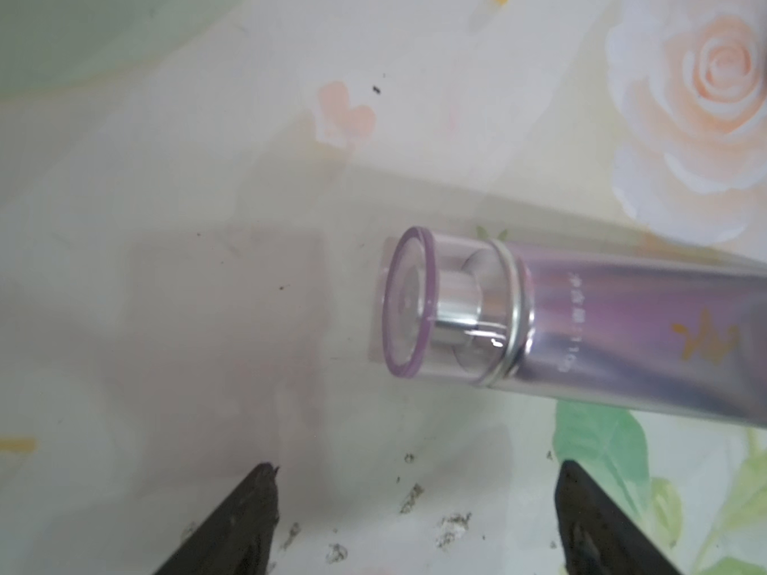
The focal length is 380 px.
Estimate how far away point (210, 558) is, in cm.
6.7
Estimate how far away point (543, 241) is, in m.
0.113
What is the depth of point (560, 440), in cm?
11.7
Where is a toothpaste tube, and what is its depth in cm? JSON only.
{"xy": [624, 324], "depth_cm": 9.7}
